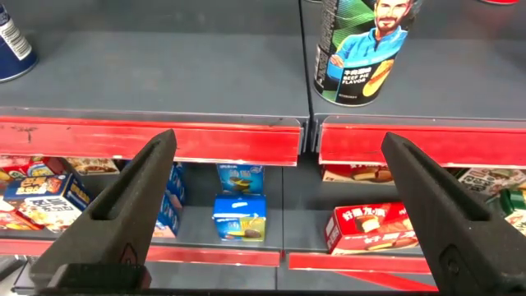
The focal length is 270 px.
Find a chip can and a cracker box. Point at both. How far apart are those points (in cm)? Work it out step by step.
Chip can: pixel (366, 25), depth ≈ 20.2 cm
Cracker box: pixel (367, 227), depth ≈ 49.0 cm
Gap in the image plane ≈ 26.4 cm
Depth gap = 49.0 − 20.2 = 28.8 cm
Straight-line distance = √(gap in the image plane² + depth gap²) = √(26.4² + 28.8²) = 39.1 cm
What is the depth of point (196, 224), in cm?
58.6
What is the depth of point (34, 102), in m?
0.261
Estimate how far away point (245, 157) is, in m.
0.266
